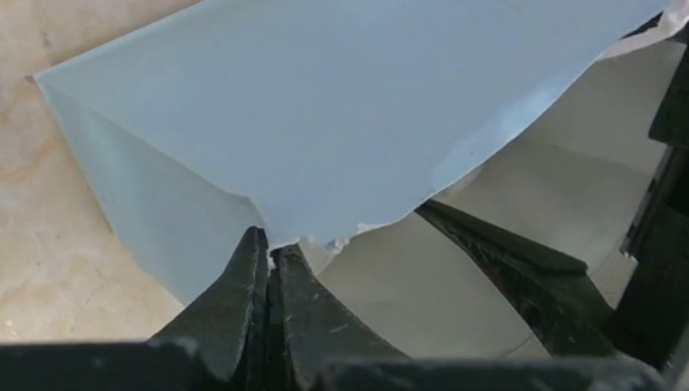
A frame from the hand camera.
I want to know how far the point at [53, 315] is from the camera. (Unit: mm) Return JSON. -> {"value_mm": 324}
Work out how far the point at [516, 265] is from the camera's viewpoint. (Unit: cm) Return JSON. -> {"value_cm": 22.5}
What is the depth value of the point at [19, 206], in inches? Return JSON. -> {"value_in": 12.3}
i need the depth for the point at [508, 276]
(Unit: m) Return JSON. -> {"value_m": 0.226}
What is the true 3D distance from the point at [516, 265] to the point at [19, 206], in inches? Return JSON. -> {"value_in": 10.4}
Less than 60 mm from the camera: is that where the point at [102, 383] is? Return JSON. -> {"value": true}
